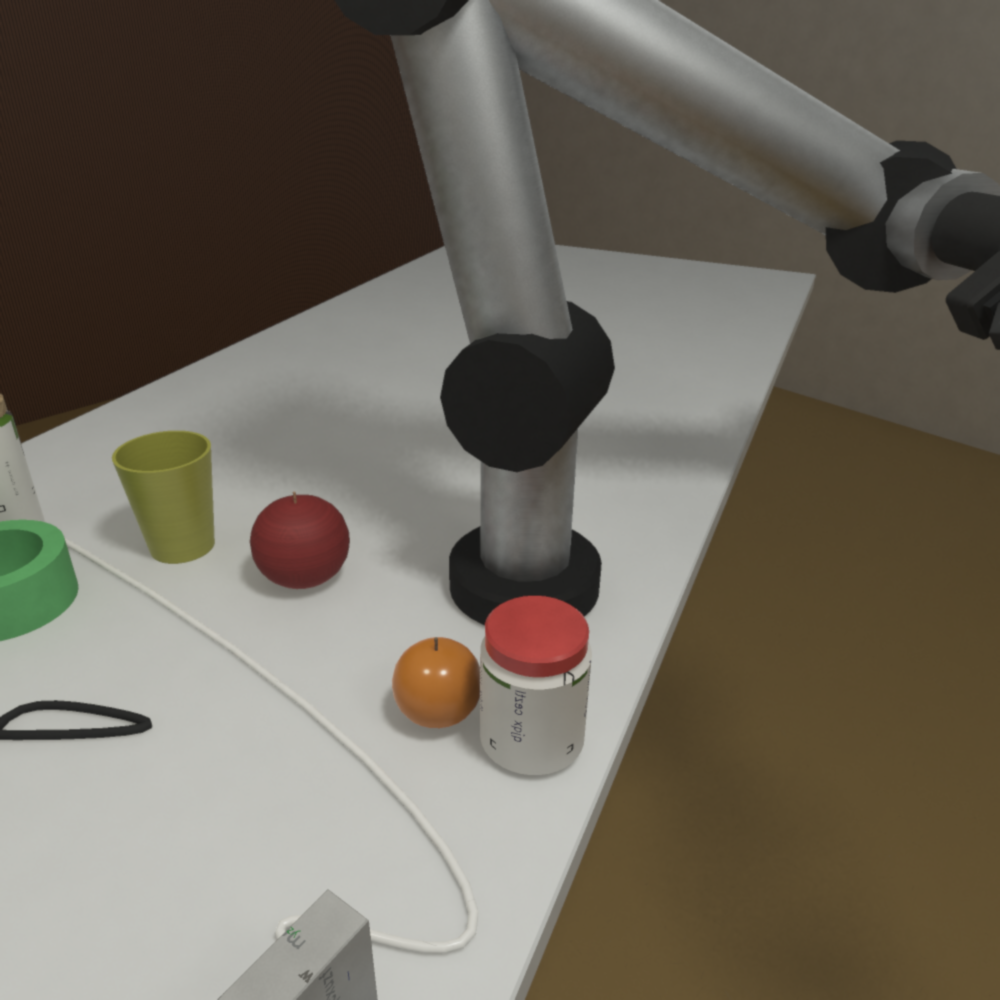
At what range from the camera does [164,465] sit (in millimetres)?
761

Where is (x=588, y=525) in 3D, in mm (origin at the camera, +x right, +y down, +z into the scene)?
(87, 25, 810)

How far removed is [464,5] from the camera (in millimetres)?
492

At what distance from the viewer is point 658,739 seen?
5.767ft

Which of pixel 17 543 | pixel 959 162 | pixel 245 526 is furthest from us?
pixel 959 162

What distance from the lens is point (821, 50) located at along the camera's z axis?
288.5 cm

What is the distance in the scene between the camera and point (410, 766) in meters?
0.547

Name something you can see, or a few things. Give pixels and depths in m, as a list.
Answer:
- cup [170, 493]: 0.701 m

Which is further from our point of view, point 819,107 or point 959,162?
point 959,162

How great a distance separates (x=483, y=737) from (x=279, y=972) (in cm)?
21.4

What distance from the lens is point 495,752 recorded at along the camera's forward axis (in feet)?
1.766

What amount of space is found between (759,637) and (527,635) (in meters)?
1.686

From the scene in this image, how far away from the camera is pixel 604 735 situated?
57.3 centimetres

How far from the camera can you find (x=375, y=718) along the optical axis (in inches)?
22.99

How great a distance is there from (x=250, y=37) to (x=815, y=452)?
261.9 centimetres

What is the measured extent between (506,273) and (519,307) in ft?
0.079

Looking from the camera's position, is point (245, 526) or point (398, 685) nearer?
point (398, 685)

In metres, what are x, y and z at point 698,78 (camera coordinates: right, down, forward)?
(0.131, -0.278, 0.545)
